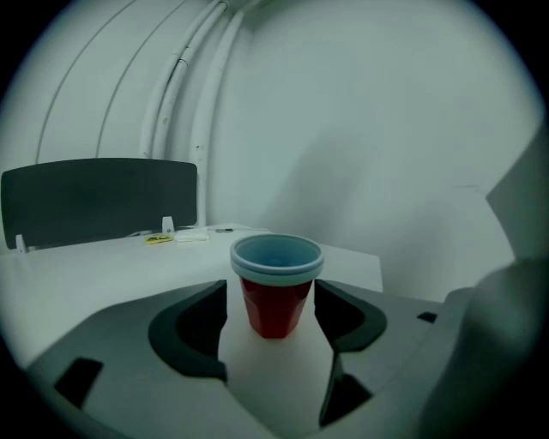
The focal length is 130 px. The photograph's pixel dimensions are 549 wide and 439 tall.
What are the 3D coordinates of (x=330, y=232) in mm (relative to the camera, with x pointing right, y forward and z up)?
(199, 433, -48)

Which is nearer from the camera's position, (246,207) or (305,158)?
(305,158)

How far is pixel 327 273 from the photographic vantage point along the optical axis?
209mm

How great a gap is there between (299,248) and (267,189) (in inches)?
19.93

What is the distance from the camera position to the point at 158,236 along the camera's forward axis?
0.320 meters

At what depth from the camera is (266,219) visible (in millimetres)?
597

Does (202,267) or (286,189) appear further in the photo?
(286,189)

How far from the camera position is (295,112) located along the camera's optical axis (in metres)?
0.453

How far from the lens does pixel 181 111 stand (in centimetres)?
42.2

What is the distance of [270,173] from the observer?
0.559 metres

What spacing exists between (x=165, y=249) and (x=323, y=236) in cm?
48.5

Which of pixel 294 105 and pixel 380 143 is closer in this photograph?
pixel 380 143

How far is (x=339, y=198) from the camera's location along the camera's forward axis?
0.405m

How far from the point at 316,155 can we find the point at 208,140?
464 millimetres

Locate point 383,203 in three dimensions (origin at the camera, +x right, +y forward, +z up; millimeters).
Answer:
(329, 323, 47)

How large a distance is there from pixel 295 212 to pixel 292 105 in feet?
1.545

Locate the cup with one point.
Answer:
[276, 287]

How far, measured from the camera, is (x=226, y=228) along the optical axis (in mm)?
508
